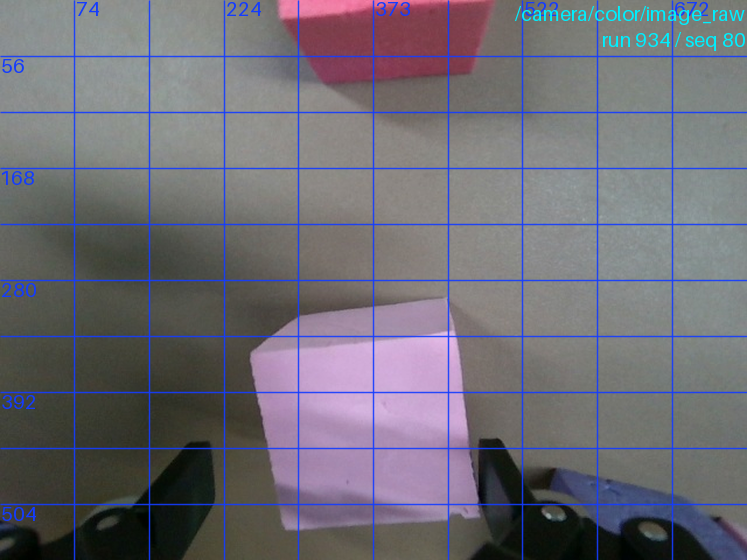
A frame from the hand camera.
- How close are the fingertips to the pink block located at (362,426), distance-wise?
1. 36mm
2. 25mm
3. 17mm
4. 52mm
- 1
